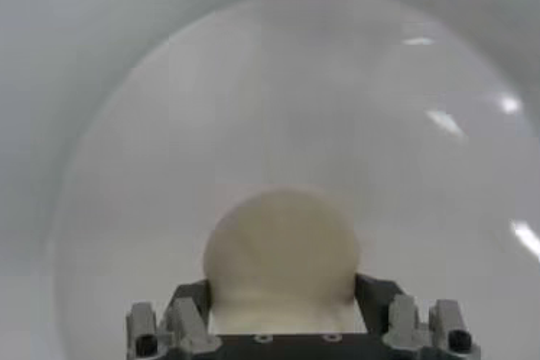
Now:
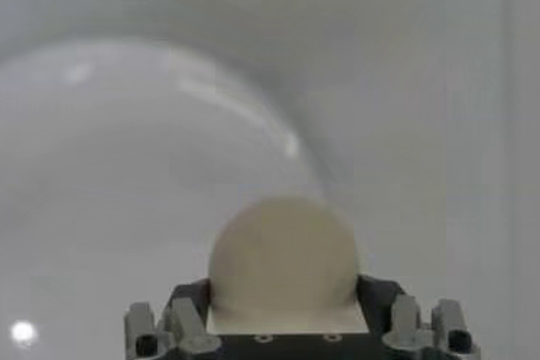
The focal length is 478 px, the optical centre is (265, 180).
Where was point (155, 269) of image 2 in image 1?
hidden
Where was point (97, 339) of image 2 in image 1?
hidden
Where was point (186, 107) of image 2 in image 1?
[416, 94]
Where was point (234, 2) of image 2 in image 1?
out of view
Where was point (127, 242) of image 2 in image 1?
hidden
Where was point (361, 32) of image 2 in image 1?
out of view
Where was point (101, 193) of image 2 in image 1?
[302, 179]
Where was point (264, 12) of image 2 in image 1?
out of view
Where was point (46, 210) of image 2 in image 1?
[239, 189]
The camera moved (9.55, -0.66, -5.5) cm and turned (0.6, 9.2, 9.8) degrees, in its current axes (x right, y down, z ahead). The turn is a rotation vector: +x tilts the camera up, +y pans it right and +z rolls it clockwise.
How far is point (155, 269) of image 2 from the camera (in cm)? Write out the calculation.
Same point in image 1: hidden, so can't triangulate
Depth by eye: about 36.3 cm
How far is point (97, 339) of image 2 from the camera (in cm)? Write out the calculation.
Same point in image 1: hidden, so can't triangulate
Depth by eye: about 34.9 cm
